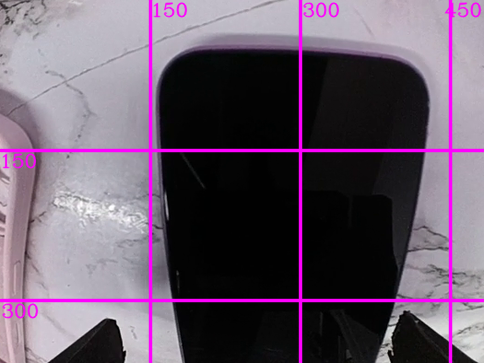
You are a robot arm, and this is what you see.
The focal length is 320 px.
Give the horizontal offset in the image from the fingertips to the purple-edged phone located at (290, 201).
0.9cm to the right

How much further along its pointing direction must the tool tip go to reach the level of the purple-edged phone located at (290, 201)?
1.3cm

